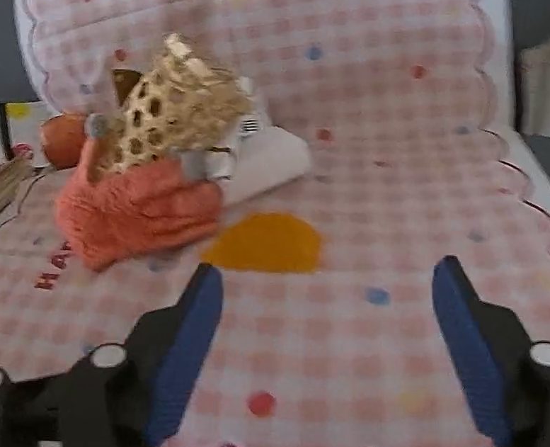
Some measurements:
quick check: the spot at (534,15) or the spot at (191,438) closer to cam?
It looks like the spot at (191,438) is nearer.
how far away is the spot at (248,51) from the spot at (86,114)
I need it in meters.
Around 0.236 m.
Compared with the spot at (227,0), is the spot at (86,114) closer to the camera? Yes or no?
No.
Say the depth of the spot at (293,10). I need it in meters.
It's roughly 0.410 m from the lens.
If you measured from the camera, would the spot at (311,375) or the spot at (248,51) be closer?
The spot at (311,375), it seems.
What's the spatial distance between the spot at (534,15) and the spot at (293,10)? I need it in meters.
Around 0.265 m, point to point.
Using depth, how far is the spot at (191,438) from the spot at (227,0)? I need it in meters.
That's roughly 0.397 m.
